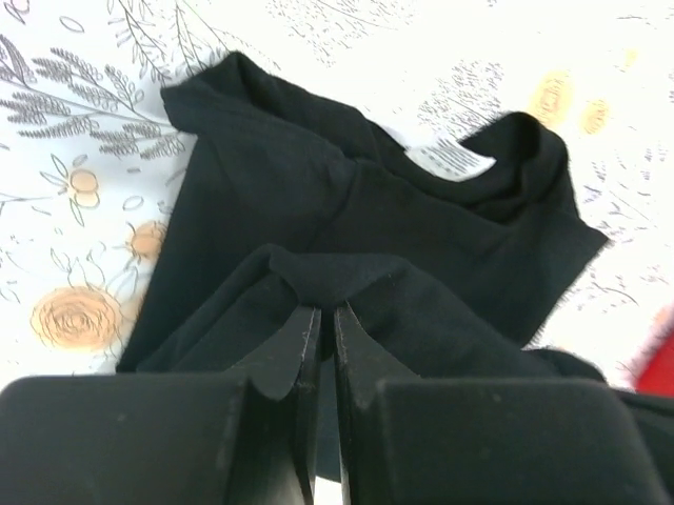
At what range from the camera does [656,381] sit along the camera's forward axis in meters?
0.403

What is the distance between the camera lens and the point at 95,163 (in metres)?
0.178

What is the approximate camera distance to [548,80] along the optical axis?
0.777 ft

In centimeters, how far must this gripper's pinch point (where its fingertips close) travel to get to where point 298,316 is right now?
2.8

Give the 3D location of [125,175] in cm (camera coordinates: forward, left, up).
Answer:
(18.4, 9.1, 3.7)

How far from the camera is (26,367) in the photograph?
0.205 m

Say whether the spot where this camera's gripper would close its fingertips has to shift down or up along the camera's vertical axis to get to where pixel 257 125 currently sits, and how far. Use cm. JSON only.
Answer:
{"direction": "up", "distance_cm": 7.3}

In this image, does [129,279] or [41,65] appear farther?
[129,279]

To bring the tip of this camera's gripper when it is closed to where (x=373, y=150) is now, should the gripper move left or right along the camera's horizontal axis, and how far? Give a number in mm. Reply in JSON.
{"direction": "right", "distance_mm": 23}

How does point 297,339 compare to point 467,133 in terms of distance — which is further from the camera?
point 467,133

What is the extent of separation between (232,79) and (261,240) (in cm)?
7.2

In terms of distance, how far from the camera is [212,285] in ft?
0.678

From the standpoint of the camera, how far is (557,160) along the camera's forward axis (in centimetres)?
24.6

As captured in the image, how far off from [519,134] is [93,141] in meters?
0.220

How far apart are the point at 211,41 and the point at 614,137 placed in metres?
0.259

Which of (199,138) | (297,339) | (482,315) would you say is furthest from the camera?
(482,315)

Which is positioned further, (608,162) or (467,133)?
(608,162)

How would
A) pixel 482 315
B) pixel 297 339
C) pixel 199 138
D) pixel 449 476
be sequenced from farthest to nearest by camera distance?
pixel 482 315 → pixel 199 138 → pixel 297 339 → pixel 449 476

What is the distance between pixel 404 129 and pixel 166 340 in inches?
6.41

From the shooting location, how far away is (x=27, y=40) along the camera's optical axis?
154 mm

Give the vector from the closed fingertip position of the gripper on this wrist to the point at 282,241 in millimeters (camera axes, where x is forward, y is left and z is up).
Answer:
(50, 21, 25)

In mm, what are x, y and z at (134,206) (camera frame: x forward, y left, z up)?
(191, 90, 23)

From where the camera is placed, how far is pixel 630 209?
306 mm

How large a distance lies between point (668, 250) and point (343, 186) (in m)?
0.317

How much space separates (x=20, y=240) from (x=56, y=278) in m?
0.023

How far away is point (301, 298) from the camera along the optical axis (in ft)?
0.492

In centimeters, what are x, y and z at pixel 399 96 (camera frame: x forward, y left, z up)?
(21.2, -3.6, 8.2)
